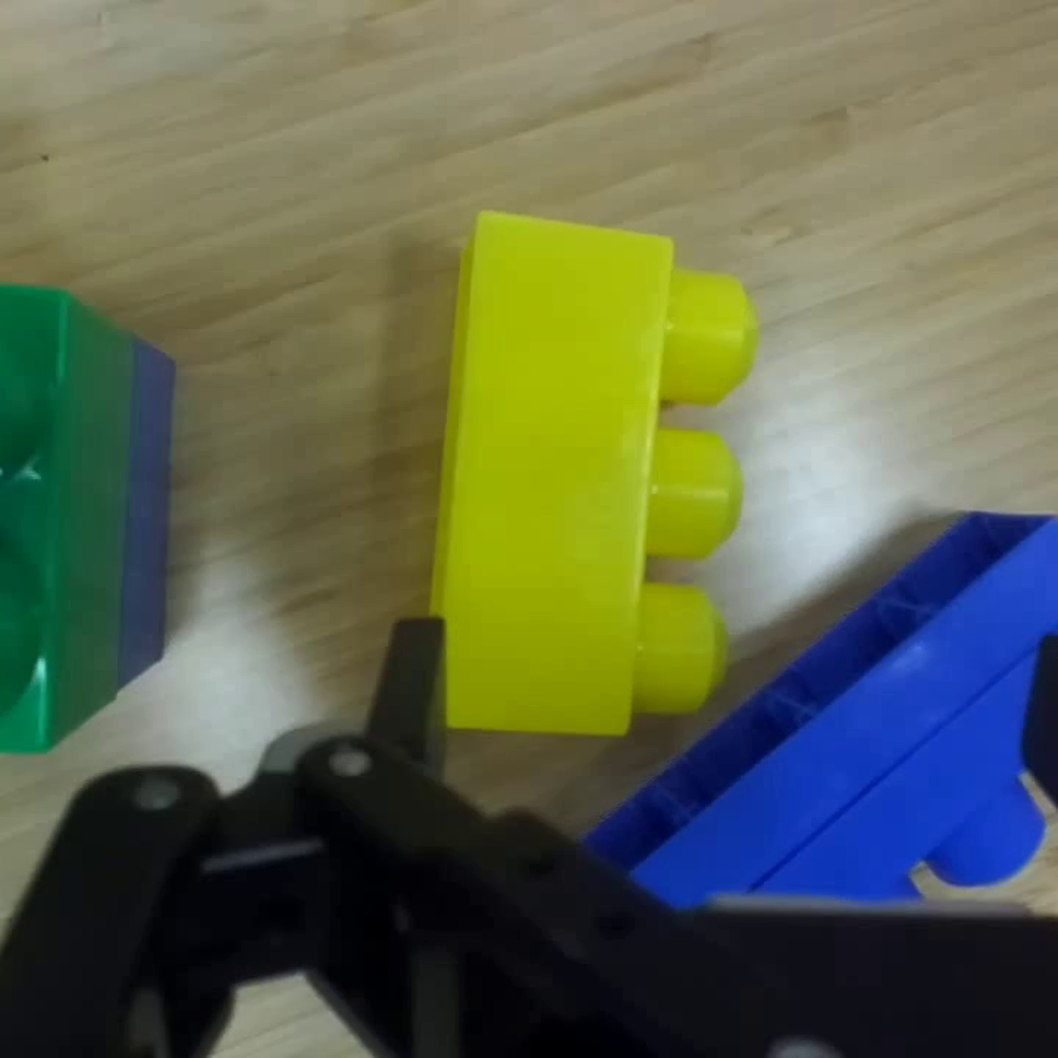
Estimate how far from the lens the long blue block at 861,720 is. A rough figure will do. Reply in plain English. Estimated at 8 inches.
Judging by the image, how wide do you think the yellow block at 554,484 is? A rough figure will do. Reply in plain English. I'd say 2 inches.
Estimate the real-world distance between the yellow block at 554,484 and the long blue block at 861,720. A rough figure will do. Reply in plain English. Just about 3 inches.
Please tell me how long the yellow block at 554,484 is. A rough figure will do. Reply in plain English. 4 inches or so.
